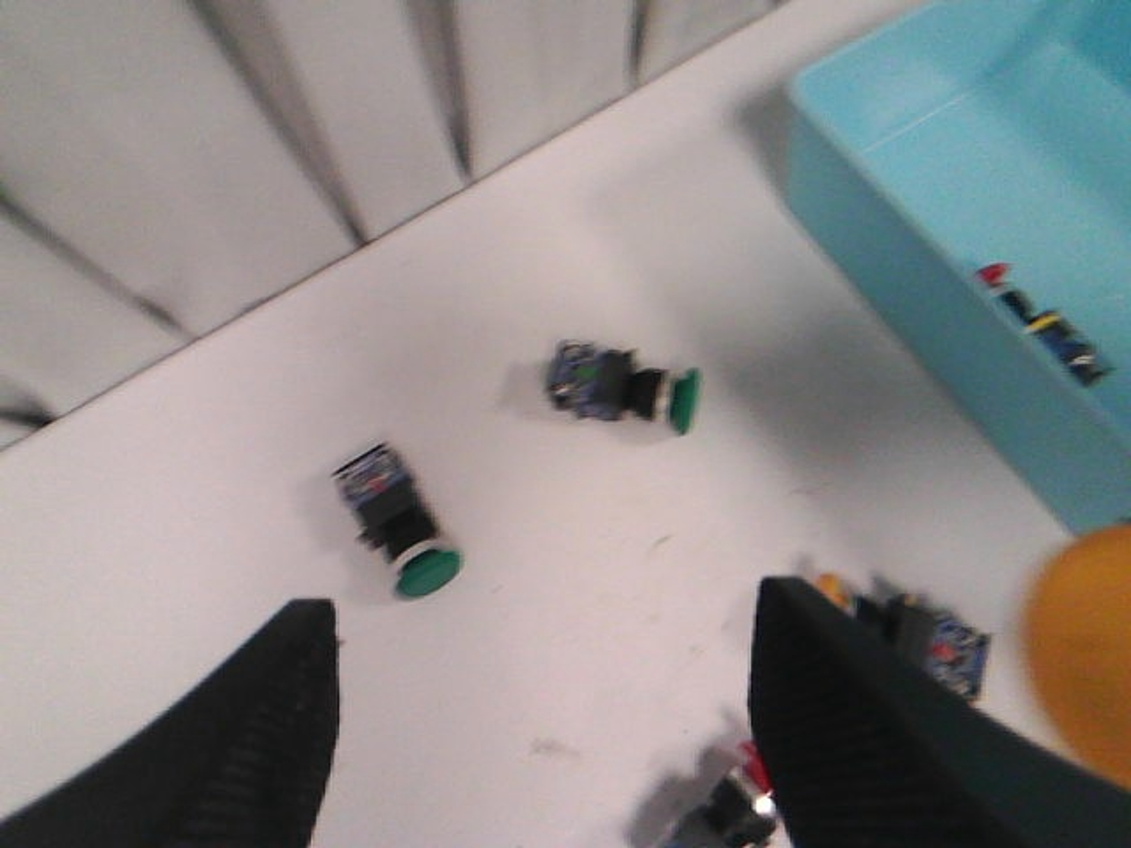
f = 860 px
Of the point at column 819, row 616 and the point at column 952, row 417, the point at column 819, row 616 is higher.
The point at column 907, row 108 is 0.017 m above the table.
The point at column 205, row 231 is 0.100 m above the table.
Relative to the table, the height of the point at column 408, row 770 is 0.000 m.
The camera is 0.461 m above the table.
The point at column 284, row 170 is 0.112 m above the table.
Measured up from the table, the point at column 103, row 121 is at 0.199 m.
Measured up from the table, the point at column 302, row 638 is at 0.366 m.
